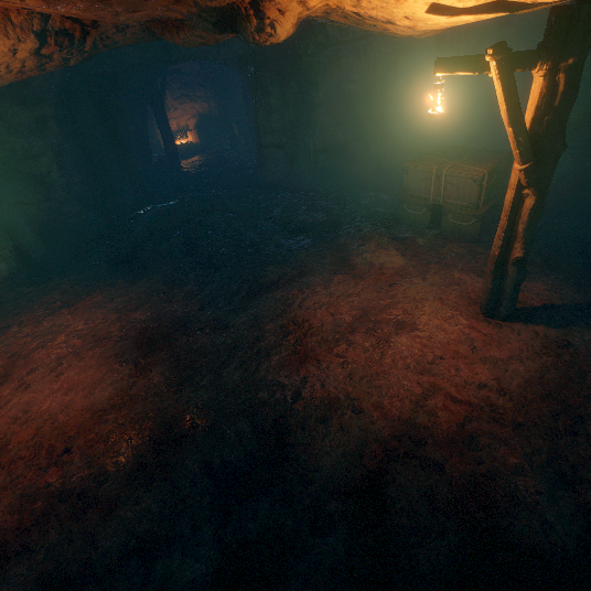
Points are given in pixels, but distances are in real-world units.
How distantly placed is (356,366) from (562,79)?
4.78 m

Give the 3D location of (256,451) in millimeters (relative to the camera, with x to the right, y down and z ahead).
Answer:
(-528, 2122, 4933)

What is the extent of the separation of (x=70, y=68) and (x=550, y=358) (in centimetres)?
1445

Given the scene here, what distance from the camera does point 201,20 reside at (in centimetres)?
494

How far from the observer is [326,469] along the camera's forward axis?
462cm

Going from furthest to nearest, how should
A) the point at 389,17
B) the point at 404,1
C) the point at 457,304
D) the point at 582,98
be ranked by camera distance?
the point at 582,98, the point at 457,304, the point at 389,17, the point at 404,1

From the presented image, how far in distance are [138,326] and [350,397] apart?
462 cm

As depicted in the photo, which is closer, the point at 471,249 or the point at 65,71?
the point at 471,249

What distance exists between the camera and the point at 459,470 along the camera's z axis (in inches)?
175

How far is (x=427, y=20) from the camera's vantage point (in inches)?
180

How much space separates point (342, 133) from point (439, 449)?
10.8 meters

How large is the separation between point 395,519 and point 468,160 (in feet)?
27.0

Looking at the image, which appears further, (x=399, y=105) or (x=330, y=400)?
(x=399, y=105)

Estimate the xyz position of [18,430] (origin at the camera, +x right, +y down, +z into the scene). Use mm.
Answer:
(-4305, 2085, 5657)

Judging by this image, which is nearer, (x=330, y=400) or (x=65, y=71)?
(x=330, y=400)

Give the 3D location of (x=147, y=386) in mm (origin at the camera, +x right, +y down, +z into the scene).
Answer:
(-2471, 1505, 6011)

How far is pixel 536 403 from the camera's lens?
5020 mm

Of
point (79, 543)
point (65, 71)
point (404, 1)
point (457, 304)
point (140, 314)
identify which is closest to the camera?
point (404, 1)

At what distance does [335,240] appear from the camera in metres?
9.58

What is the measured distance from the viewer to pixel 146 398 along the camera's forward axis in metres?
5.81

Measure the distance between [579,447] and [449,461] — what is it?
5.37 ft

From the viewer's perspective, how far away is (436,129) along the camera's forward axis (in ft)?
38.6

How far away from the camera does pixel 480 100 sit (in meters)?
11.0
